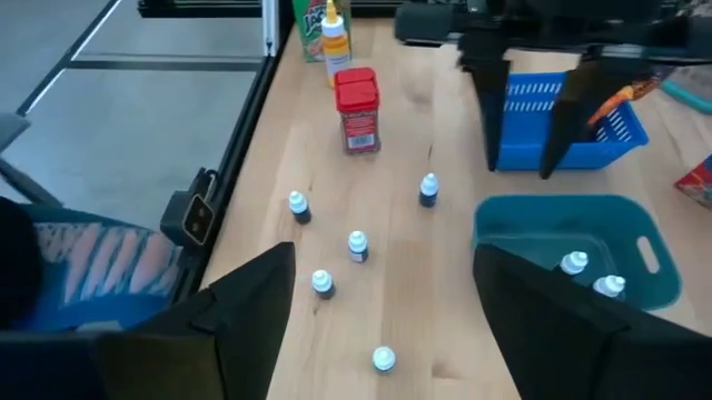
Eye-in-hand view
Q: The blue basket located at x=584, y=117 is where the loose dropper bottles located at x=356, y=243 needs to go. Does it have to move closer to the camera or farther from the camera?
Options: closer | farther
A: closer
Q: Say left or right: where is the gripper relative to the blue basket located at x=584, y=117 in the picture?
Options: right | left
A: left
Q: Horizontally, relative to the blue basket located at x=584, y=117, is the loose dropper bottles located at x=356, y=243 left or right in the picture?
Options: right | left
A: left
